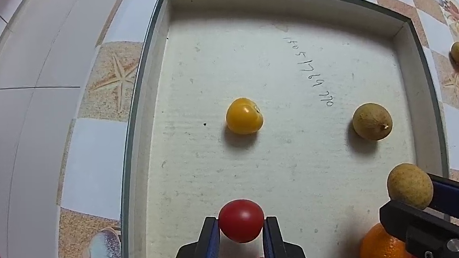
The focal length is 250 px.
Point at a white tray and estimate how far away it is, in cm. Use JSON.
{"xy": [220, 39], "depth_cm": 17.4}
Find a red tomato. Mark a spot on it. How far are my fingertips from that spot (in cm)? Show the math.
Where the fingertips would meet: pixel (241, 225), depth ≈ 13.1 cm
Red tomato: pixel (240, 216), depth ≈ 11.5 cm
Ahead = object depth − fingertip depth = 11.5 − 13.1 = -1.6 cm
Right of the fingertips ≈ 0.0 cm
Down from the fingertips ≈ -0.8 cm
Straight-line distance = √(ahead² + right² + down²) = √((-1.6)² + 0.0² + (-0.8)²) = 1.8 cm
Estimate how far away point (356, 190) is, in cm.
16.1
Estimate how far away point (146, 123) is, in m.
0.15
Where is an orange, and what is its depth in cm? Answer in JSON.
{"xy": [384, 257], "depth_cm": 12.5}
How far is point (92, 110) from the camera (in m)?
0.16
